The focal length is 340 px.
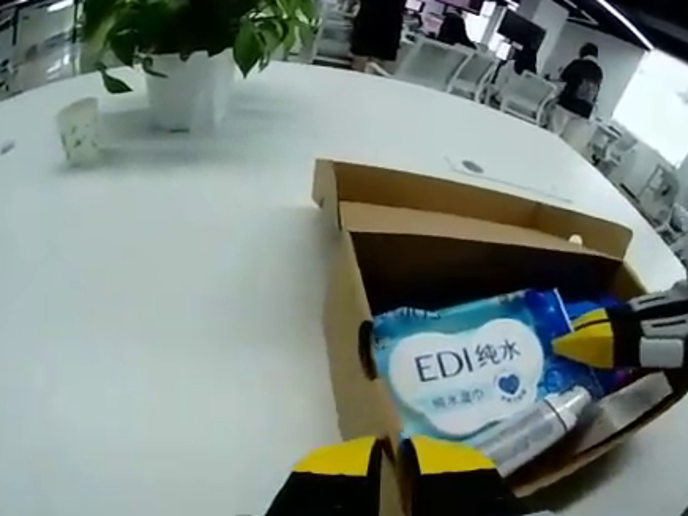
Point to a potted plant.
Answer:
(202, 10)

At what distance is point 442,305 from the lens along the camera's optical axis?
236 millimetres

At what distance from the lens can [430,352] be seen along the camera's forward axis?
19.7 centimetres

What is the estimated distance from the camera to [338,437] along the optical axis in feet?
0.61

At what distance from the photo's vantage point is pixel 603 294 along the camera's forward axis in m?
0.27

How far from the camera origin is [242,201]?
0.34 metres

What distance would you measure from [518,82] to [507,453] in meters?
3.50

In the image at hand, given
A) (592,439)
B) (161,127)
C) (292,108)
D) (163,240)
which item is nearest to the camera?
(592,439)

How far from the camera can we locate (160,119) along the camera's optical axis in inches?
16.84

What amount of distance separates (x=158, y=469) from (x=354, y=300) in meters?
0.16

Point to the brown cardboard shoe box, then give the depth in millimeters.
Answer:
[352, 310], 165 millimeters

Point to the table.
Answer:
(115,310)

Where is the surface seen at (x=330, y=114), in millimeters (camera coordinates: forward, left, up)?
(581, 32, 266)

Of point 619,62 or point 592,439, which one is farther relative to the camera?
point 619,62

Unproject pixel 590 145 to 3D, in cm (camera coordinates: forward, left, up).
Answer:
(336.7, -318.2, 161.2)

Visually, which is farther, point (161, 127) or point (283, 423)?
point (161, 127)

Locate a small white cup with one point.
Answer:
(79, 128)

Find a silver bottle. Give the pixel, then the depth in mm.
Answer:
(542,428), 143 mm

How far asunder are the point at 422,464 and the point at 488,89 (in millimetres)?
3635

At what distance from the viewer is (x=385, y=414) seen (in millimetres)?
119

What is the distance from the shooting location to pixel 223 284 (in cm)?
26.0

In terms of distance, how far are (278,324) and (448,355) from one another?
0.12 meters
